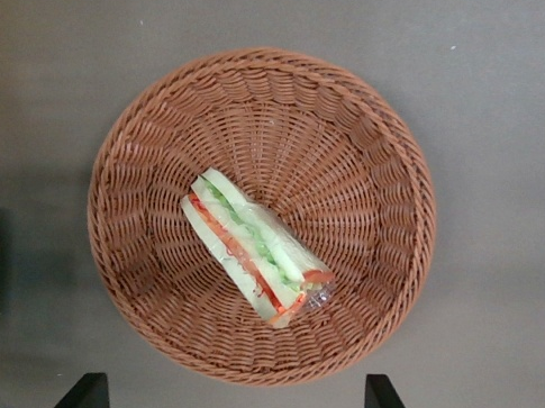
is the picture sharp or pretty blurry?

it's fairly clear overall, though a bit soft and grainy.

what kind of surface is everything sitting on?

it's a plain, smooth gray surface.

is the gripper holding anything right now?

no, its jaws are open and not holding anything.

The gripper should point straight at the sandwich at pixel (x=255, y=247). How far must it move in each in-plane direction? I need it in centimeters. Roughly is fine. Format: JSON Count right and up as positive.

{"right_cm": 0, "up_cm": 2}

